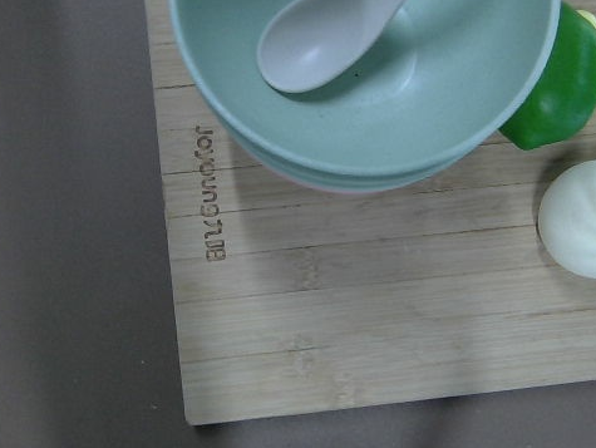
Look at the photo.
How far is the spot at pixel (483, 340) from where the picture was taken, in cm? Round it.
Maybe 30 centimeters.
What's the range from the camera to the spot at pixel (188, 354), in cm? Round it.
It's about 31 centimeters away.
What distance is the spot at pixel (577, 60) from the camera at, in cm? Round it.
It's roughly 25 centimeters from the lens.
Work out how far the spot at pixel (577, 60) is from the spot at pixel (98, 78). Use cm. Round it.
roughly 24 centimeters
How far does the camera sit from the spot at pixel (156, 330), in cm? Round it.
32 centimeters, roughly.
